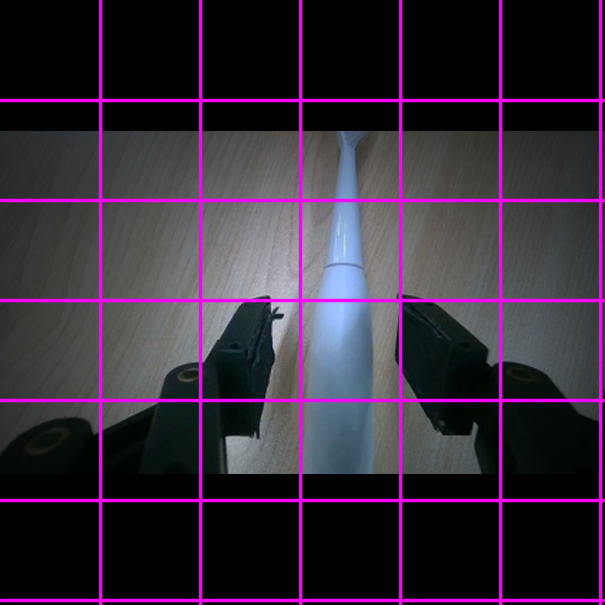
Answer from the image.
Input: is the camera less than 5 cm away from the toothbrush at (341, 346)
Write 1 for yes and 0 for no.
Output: 0
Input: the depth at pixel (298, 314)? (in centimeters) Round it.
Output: 13
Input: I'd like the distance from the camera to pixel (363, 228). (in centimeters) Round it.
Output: 14
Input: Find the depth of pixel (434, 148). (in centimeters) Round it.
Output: 15
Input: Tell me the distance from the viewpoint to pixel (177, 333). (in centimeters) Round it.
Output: 13
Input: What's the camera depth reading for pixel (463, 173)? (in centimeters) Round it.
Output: 15
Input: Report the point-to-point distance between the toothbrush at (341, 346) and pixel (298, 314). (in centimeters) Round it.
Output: 4
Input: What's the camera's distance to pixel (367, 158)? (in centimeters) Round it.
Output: 15
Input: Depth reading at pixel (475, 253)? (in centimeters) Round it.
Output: 14
